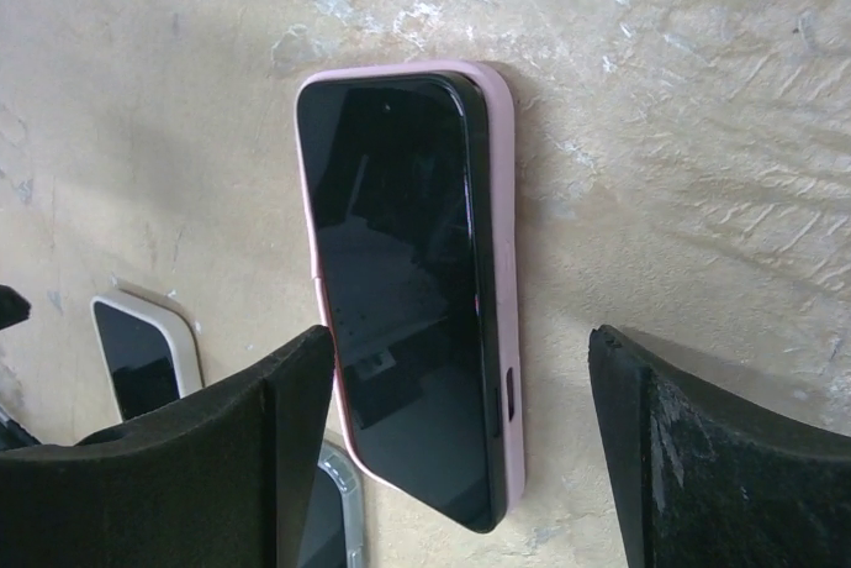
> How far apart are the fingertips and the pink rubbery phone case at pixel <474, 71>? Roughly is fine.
0.07 meters
